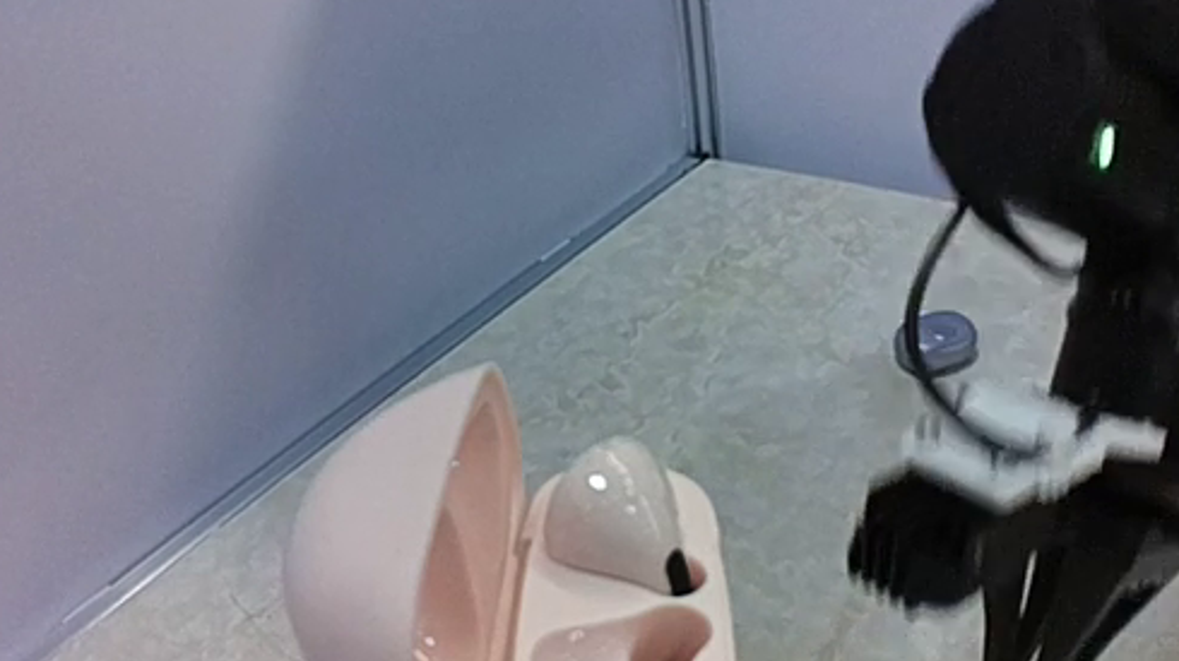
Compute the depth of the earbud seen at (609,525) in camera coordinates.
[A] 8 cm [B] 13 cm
A
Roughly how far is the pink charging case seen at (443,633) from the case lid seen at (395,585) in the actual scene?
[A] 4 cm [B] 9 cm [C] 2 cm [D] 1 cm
D
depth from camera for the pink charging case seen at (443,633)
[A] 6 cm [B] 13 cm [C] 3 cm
A
